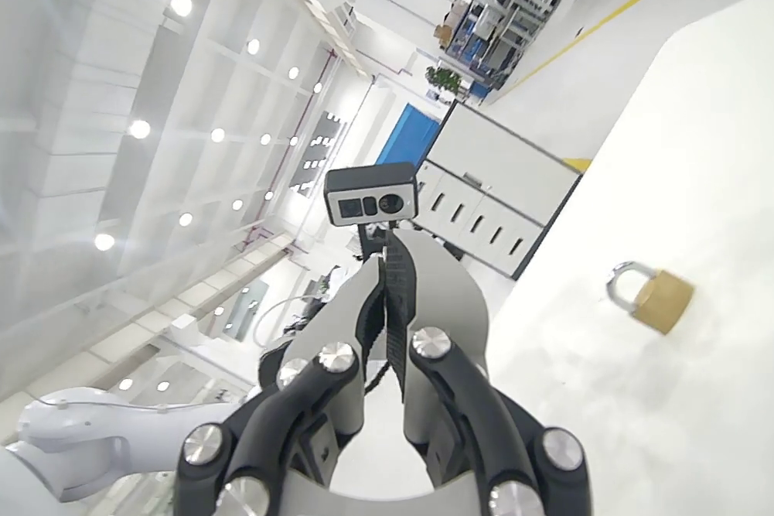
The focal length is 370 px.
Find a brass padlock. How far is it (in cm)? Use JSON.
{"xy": [661, 300], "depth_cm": 26.8}
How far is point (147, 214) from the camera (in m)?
4.25
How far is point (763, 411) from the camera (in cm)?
18.3
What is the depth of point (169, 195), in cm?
443.5
